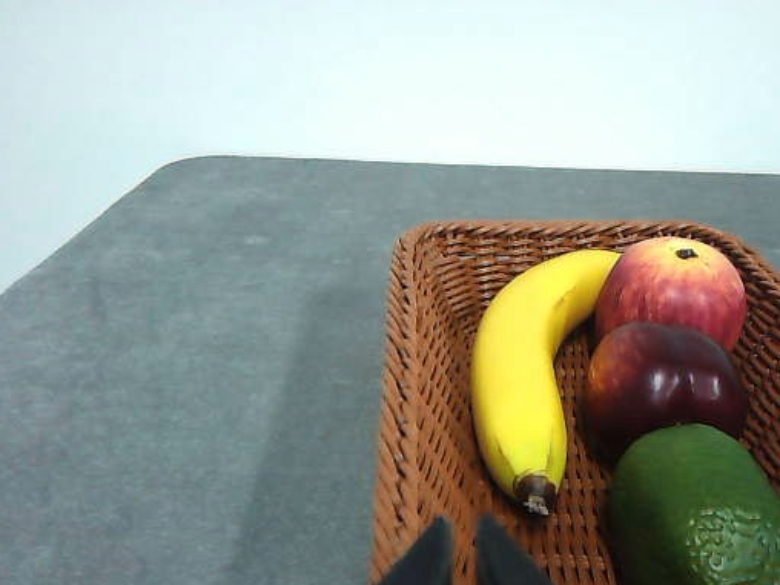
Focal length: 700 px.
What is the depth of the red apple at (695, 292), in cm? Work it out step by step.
Physical size ≈ 6.4 cm
Opposite edges: (606, 283), (745, 298)
Size in the image = √((745 - 606)² + (298 - 283)²) = 140 px
Depth = focal length × physical size / size in the image = 700 × 6.4 / 140 = 32.0 cm
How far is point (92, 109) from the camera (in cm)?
66.1
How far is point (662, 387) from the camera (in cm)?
27.0
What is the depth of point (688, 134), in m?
0.690
